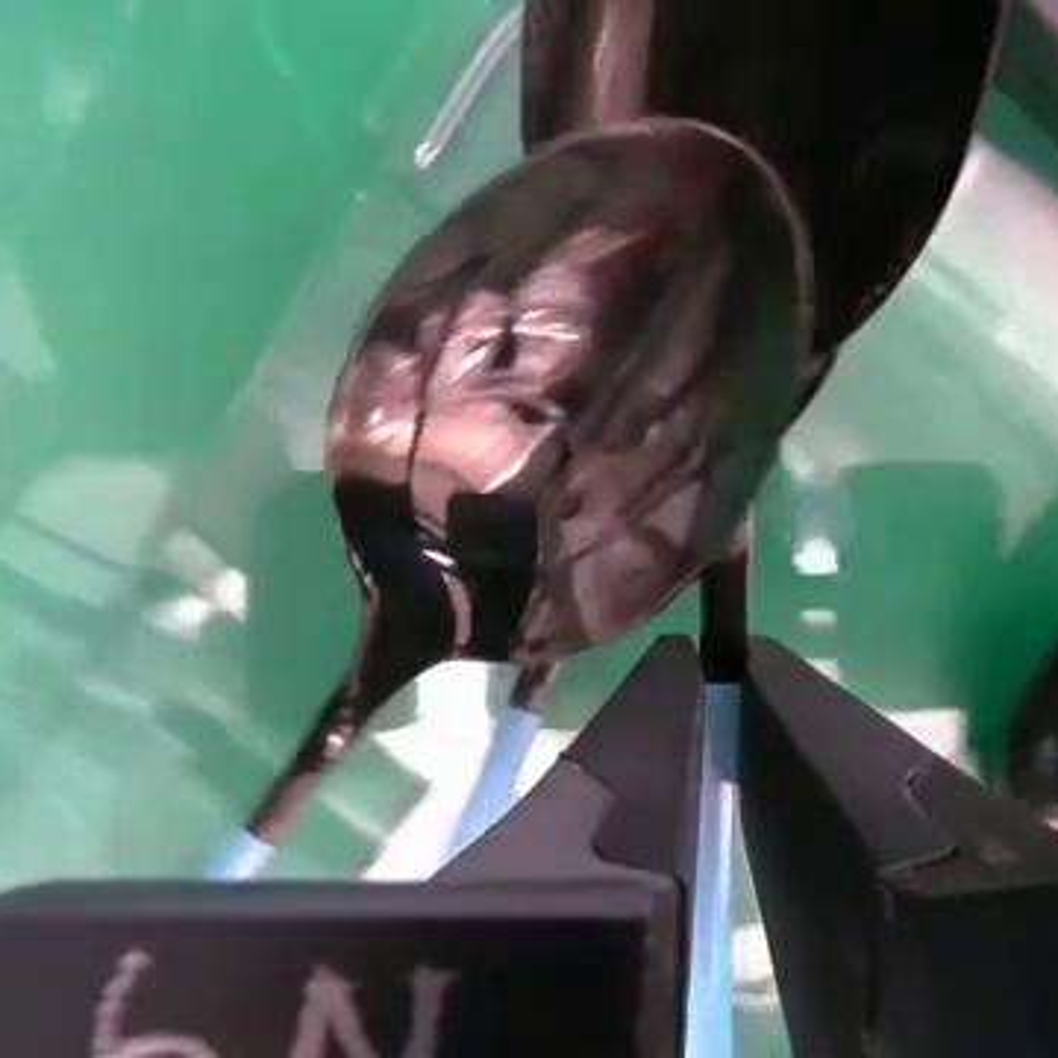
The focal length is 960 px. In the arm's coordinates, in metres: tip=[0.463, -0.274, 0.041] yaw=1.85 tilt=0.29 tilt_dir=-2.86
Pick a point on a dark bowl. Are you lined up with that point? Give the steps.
Dark bowl: at (812, 121)
Going straight down, the gripper lands at: (718, 639)
Gap right in the image ≈ 0.006 m
Gap up in the image ≈ 0.061 m
Image right, in the arm's axes = (cos(yaw), sin(yaw)) = (cos(1.85), sin(1.85)) = (-0.276, 0.961)
Image up, in the arm's axes = (-sin(yaw), cos(yaw)) = (-0.961, -0.276)
Move = gap right × image right + gap up × image up = 0.006 × (-0.276, 0.961) + 0.061 × (-0.961, -0.276) = (-0.060, -0.011) m
Target = tip + move = (0.463, -0.274) + (-0.060, -0.011) = (0.403, -0.285) m
Distance to move = √((-0.060)² + (-0.011)²) = 0.061 m
Lined up (within 0.02 m)? 0.061 ≥ 0.02, so no
